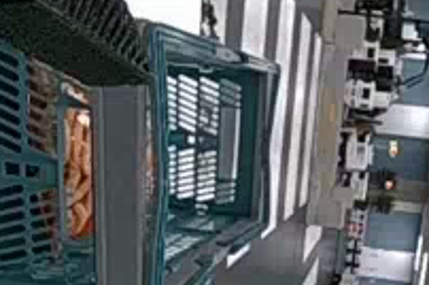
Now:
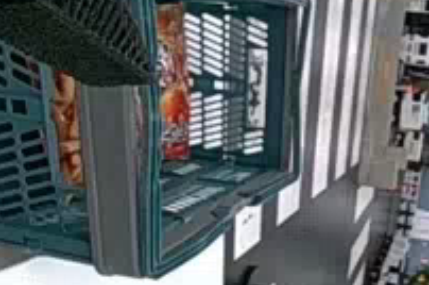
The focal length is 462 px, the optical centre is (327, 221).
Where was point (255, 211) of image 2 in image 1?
hidden
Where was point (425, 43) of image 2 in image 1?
[368, 88]
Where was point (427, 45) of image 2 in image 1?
[370, 90]
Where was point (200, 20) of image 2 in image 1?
[177, 81]
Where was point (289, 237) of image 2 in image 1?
[239, 278]
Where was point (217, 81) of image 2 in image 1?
[190, 137]
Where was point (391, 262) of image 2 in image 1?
out of view
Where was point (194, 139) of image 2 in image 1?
[167, 190]
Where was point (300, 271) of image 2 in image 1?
out of view
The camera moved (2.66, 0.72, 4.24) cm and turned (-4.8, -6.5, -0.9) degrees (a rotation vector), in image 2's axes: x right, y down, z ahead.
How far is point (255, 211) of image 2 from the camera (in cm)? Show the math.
Same point in image 1: hidden, so can't triangulate
Estimated depth: about 293.9 cm
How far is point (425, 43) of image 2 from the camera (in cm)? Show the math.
Same point in image 1: (368, 88)
Lens distortion: small
Corrected for the turn = (368, 88) rotated by (4.8, 6.5, 0.9) degrees = (426, 43)
Parallax in x = 426 - 425 = 1 px, too small to triangulate
Estimated depth: about 847.0 cm
